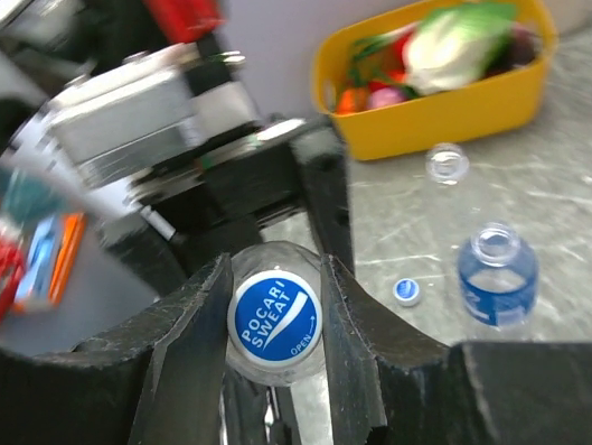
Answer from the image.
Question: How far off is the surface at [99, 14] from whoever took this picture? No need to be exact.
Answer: 21 cm

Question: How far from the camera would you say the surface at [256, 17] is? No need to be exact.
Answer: 67 cm

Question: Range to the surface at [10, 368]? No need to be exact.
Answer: 4 cm

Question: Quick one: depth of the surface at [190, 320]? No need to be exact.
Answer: 9 cm

